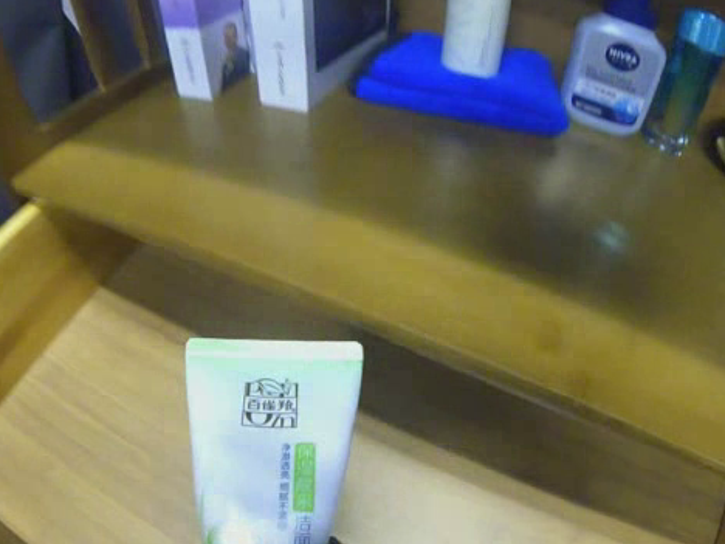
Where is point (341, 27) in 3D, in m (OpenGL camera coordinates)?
(-0.006, 0.181, -0.290)

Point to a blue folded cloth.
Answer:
[465, 90]

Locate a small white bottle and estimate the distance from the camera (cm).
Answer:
[614, 64], 27.9 cm

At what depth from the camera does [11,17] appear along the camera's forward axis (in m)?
0.535

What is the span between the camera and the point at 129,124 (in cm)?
29.4

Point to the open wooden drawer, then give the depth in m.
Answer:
[78,426], 0.259 m

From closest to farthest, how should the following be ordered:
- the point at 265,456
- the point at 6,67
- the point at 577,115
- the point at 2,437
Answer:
the point at 265,456, the point at 6,67, the point at 2,437, the point at 577,115

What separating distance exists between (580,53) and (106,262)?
1.218ft

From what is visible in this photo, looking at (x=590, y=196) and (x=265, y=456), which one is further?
(x=590, y=196)

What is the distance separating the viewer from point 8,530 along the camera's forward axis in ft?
0.665

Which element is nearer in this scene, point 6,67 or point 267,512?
point 267,512

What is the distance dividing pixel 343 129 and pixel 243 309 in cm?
14.8

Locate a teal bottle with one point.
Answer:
(691, 79)

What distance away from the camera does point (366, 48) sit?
33.8 centimetres

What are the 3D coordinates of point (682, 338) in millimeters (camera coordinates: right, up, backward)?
(151, -27, -202)

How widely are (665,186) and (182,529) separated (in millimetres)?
378

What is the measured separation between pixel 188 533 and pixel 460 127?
314 mm

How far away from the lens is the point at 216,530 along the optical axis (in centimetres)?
10.6

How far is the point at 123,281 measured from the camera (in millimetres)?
338

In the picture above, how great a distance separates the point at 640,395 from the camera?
0.180m

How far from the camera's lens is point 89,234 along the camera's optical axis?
306 millimetres
